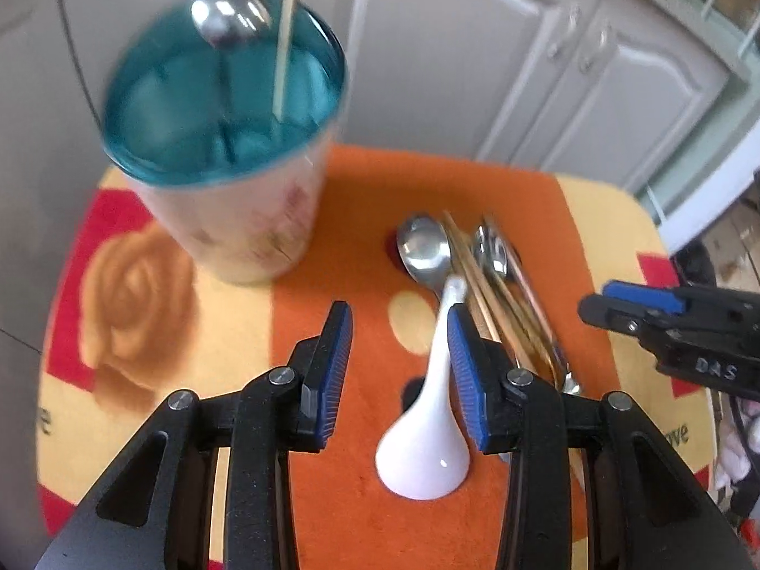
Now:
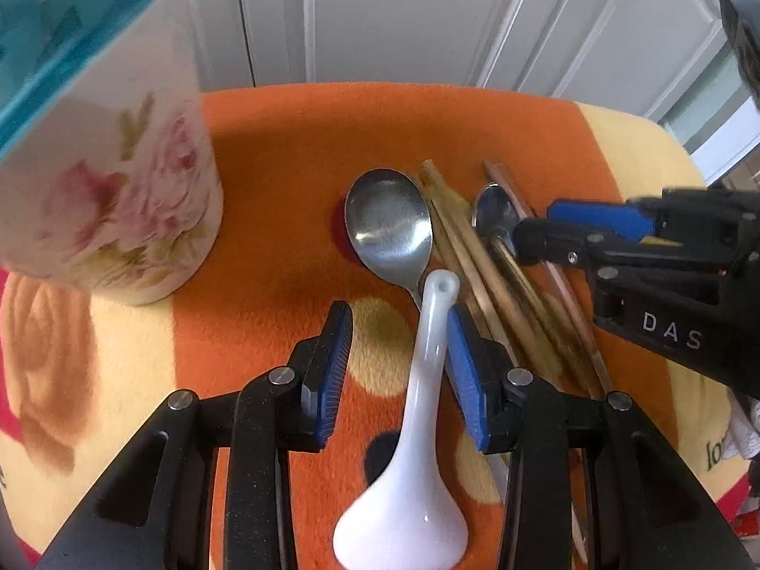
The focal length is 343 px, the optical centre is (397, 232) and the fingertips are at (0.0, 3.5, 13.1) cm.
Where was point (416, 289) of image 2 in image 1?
[439, 290]
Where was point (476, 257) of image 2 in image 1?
[476, 272]
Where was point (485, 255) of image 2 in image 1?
[481, 272]
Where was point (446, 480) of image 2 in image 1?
[456, 419]
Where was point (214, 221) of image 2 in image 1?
[306, 232]
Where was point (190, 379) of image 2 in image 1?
[283, 337]
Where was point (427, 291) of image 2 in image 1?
[446, 288]
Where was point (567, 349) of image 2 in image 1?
[536, 338]
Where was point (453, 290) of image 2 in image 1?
[462, 291]
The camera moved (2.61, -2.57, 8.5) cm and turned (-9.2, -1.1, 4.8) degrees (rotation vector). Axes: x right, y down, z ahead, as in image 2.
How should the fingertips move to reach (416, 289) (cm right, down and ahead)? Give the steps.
Match in image 1: (439, 290)
Lens distortion: small
Corrected for the turn = (439, 290) rotated by (9.2, 1.1, -4.8) degrees = (447, 231)
Disparity in y = 231 - 289 = -58 px
Pixels from centre = 231 - 232 = -1 px
Depth = (focal length × move down - pixels from centre × move ahead) / disparity = (343 × (-2.57) - (-1) × 8.5) / (-58) = (-881.51 - (-8.5)) / (-58) = -873.01 / (-58) = 15.1 cm
Right of the camera = (x - centre x) × depth / focal length = (416 - 397) × 15.1 / 343 = 0.8 cm
Down from the camera = (y - centre y) × depth / focal length = (289 - 232) × 15.1 / 343 = 2.5 cm
From the fingertips = (right, down, depth) - fingertips = (0.8, 2.5, 15.1) - (0.0, 3.5, 13.1) = (0.8, -1.0, 2.0) cm
Between the fingers? no
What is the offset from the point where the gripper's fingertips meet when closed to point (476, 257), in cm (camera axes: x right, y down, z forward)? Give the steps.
Match in image 1: (476, 272)
Lens distortion: small
Corrected for the turn = (476, 272) rotated by (9.2, 1.1, -4.8) degrees = (483, 210)
Disparity in y = 210 - 257 = -47 px
Pixels from centre = 210 - 232 = -22 px
Depth = (focal length × move down - pixels from centre × move ahead) / disparity = (343 × (-2.57) - (-22) × 8.5) / (-47) = (-881.51 - (-187)) / (-47) = -694.51 / (-47) = 14.8 cm
Right of the camera = (x - centre x) × depth / focal length = (476 - 397) × 14.8 / 343 = 3.4 cm
Down from the camera = (y - centre y) × depth / focal length = (257 - 232) × 14.8 / 343 = 1.1 cm
From the fingertips = (right, down, depth) - fingertips = (3.4, 1.1, 14.8) - (0.0, 3.5, 13.1) = (3.4, -2.4, 1.7) cm
Between the fingers? no
